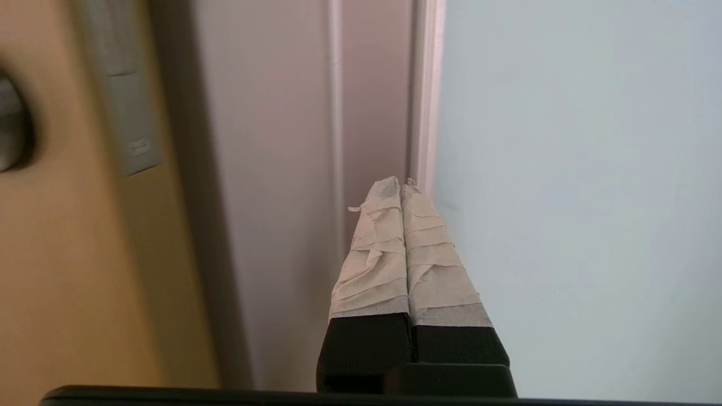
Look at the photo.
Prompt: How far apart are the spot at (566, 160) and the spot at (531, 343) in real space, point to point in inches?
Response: 6.8 inches

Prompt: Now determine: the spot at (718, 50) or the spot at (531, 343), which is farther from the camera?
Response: the spot at (531, 343)

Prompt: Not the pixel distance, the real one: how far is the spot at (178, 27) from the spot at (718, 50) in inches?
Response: 12.8 inches

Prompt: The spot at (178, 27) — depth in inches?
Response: 7.8 inches

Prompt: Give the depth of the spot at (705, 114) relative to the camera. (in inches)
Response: 9.4 inches

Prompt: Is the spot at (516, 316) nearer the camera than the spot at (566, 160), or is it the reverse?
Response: the spot at (566, 160)

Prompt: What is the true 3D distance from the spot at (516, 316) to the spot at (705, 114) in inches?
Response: 7.9 inches

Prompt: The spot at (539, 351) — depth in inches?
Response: 13.2 inches

